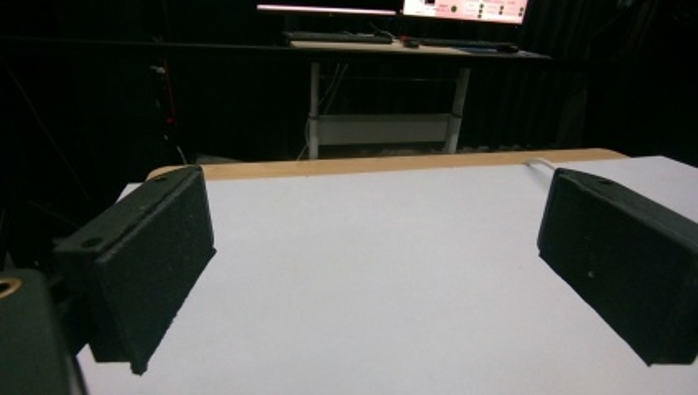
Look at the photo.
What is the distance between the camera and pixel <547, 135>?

261.4 cm

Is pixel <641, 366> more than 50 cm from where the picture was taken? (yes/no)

no

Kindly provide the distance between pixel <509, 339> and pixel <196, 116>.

212.1 cm

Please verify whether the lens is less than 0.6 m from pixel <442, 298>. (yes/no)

yes

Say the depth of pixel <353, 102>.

224.8 cm

